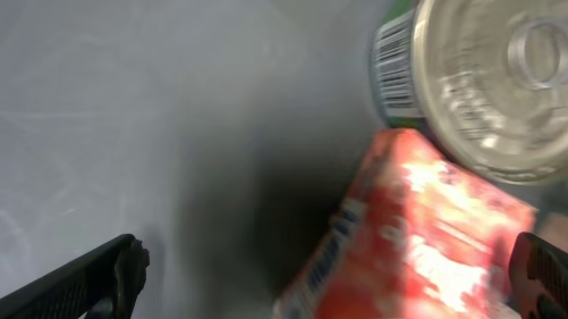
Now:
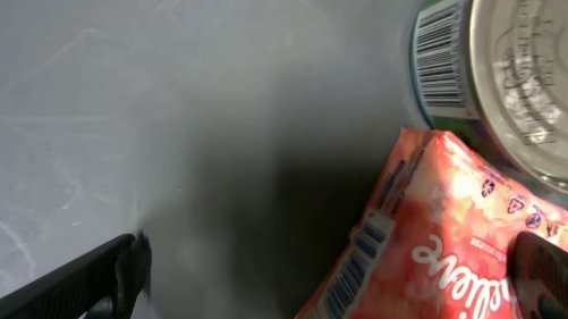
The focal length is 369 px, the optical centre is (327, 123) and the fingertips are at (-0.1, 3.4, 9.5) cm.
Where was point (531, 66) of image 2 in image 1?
[472, 73]
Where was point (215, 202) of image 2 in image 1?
[203, 199]
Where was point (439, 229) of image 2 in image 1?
[402, 211]
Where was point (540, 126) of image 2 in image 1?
[478, 124]
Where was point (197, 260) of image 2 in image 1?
[187, 254]
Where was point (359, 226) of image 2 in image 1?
[337, 213]
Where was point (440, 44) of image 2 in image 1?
[396, 54]
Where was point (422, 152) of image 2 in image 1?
[388, 148]
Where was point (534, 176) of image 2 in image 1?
[474, 166]
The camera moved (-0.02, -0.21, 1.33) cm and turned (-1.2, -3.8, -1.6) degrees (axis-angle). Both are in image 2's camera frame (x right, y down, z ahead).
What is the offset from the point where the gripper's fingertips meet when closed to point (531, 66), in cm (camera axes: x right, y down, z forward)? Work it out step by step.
In image 1: (472, 73)
Lens distortion: small
Without the rotation = (472, 73) rotated by (1.2, 3.8, 1.6) degrees = (503, 68)
Shift in x = 503 − 531 = -28 px
Pixels from centre = 503 − 327 = 176 px
Depth = (focal length × move right − pixels from centre × move ahead) / shift = (369 × (-0.02) − 176 × 1.33) / (-28) = (-7.38 − 234.08) / (-28) = -241.46 / (-28) = 8.6 cm
Right of the camera = (x − centre x) × depth / focal length = (531 − 327) × 8.6 / 369 = 4.8 cm
Down from the camera = (y − centre y) × depth / focal length = (66 − 123) × 8.6 / 369 = -1.3 cm
From the fingertips = (right, down, depth) − fingertips = (4.8, -1.3, 8.6) − (-0.1, 3.4, 9.5) = (4.9, -4.7, -0.9) cm
If I closed now, would that point be between the fingertips? no
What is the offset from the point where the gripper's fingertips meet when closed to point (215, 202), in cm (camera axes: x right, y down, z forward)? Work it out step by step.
In image 1: (203, 199)
Lens distortion: small
Without the rotation = (203, 199) rotated by (1.2, 3.8, 1.6) degrees = (228, 186)
Shift in y = 186 − 202 = -16 px
Pixels from centre = 186 − 123 = 63 px
Depth = (focal length × move down − pixels from centre × move ahead) / shift = (369 × (-0.21) − 63 × 1.33) / (-16) = (-77.49 − 83.79) / (-16) = -161.28 / (-16) = 10.1 cm
Right of the camera = (x − centre x) × depth / focal length = (215 − 327) × 10.1 / 369 = -3.1 cm
Down from the camera = (y − centre y) × depth / focal length = (202 − 123) × 10.1 / 369 = 2.2 cm
From the fingertips = (right, down, depth) − fingertips = (-3.1, 2.2, 10.1) − (-0.1, 3.4, 9.5) = (-3.0, -1.2, 0.6) cm
If I closed now, would that point be between the fingertips? maybe
